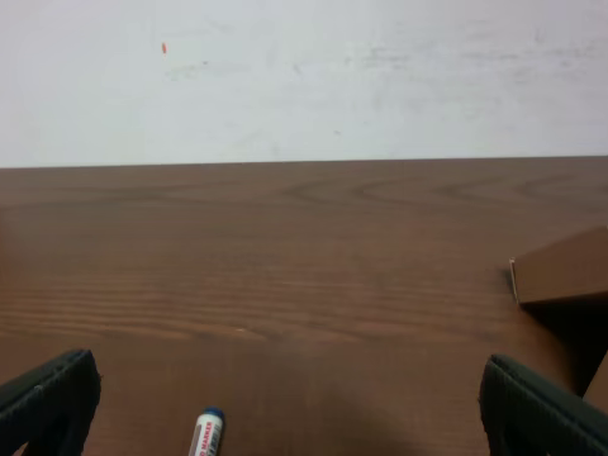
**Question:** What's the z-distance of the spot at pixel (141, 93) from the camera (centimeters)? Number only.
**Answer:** 57.2

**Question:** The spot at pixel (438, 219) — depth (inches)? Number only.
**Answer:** 18.4

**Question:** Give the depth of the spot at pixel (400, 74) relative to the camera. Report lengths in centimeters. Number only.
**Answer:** 54.4

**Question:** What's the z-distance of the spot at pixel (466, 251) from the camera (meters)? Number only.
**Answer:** 0.417

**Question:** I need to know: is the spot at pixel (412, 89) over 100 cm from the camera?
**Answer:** No.

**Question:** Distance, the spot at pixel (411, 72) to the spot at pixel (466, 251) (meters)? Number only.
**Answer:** 0.260

